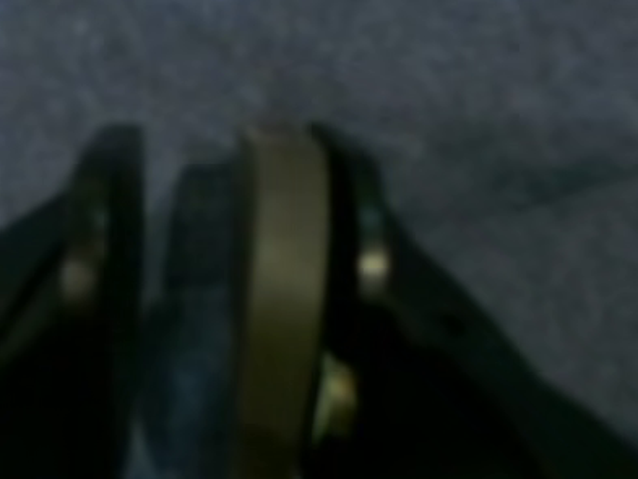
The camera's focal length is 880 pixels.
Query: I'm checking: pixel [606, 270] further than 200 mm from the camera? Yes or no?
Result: No
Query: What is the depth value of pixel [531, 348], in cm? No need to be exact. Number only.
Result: 14
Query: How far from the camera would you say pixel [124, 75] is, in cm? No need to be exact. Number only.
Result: 12
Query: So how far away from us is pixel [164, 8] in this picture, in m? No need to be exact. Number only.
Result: 0.12
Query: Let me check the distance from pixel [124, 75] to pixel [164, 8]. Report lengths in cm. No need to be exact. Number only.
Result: 1
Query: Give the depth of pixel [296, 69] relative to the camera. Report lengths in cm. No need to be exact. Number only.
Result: 13
